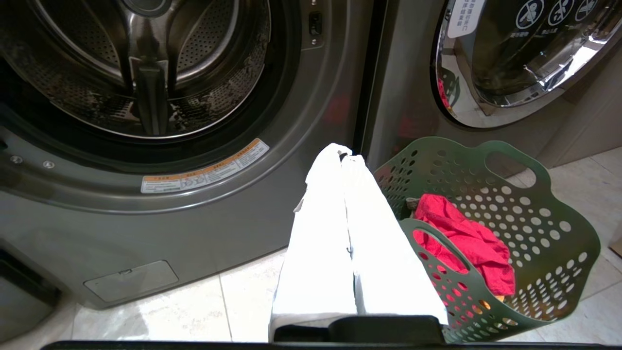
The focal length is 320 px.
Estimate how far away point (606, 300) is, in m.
0.811
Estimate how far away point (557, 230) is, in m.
0.608
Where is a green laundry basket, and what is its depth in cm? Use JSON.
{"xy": [549, 237], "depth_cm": 62.5}
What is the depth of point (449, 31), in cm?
52.2
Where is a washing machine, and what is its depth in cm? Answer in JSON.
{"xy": [495, 69], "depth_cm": 61.0}
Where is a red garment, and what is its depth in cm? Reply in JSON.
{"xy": [472, 237], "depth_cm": 63.0}
